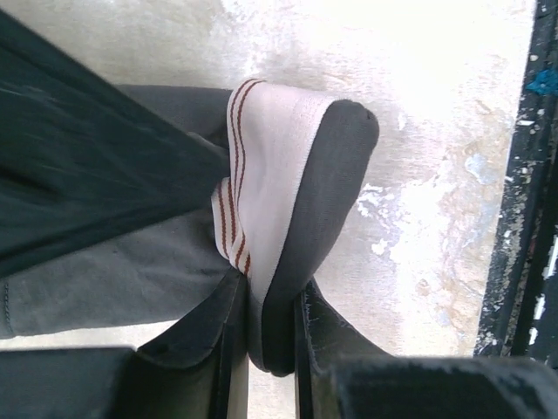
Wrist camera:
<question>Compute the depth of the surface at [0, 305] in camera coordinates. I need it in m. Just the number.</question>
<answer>0.152</answer>
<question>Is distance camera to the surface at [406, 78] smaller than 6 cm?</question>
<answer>no</answer>
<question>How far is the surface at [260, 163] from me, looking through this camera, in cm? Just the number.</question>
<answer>11.1</answer>
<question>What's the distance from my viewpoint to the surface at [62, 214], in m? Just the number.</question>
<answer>0.079</answer>
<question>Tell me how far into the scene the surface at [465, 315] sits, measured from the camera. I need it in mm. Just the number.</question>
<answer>159</answer>
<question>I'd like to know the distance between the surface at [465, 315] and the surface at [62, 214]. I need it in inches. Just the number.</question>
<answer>6.1</answer>
